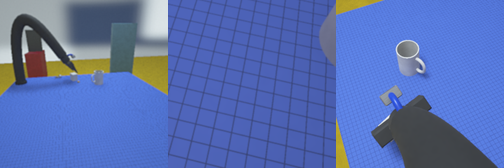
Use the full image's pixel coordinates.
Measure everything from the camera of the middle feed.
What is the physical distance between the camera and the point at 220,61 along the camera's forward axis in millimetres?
225

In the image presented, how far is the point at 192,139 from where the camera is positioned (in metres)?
0.192

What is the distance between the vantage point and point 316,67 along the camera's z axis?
0.790 feet

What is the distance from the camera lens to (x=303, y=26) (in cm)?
25.9

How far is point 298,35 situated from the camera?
25.3 cm
